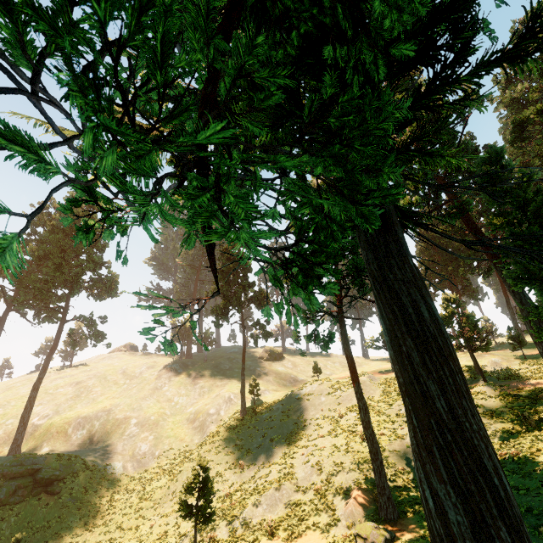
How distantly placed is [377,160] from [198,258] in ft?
234

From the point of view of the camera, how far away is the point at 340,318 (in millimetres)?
17812

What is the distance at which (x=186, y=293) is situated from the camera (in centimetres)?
7275

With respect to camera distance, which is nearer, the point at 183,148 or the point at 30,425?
the point at 183,148

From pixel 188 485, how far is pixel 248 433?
17561 millimetres

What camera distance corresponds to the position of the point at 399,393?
27.1 metres

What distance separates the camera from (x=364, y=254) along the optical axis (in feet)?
25.4

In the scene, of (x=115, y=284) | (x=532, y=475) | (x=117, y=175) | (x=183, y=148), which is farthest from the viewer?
(x=115, y=284)

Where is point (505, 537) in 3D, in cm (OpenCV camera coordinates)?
(404, 460, 470)

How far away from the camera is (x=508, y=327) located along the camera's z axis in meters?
31.4

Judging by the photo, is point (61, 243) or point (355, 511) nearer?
point (355, 511)

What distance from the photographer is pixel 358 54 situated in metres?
3.11

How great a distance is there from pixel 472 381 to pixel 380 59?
3341 centimetres

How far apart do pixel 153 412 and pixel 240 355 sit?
26.2 m

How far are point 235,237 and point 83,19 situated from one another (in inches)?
38.9

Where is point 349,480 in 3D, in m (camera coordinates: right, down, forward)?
(4.70, 12.67, 16.45)

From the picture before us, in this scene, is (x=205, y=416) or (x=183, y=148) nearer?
(x=183, y=148)

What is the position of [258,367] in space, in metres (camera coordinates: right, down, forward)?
(-2.61, 19.10, 53.84)

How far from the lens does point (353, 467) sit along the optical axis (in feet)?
56.6

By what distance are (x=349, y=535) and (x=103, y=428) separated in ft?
119

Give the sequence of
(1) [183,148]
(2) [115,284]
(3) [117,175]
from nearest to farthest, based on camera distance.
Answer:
(3) [117,175] → (1) [183,148] → (2) [115,284]

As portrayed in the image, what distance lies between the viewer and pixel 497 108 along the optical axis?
3497cm

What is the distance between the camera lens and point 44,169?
1039 mm
